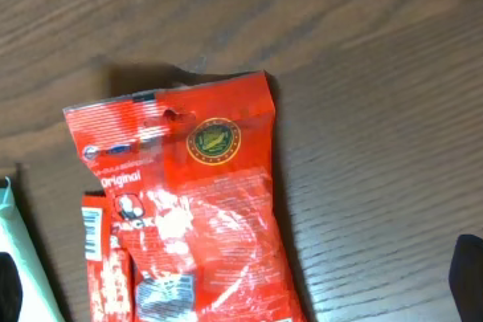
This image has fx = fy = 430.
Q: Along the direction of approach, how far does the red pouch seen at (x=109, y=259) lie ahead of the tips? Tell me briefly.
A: 0.138 meters forward.
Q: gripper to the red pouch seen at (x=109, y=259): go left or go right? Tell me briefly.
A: The red pouch seen at (x=109, y=259)? left.
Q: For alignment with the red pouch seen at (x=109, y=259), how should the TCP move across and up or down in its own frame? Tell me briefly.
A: The gripper should go 0.073 meters left and 0.118 meters down.
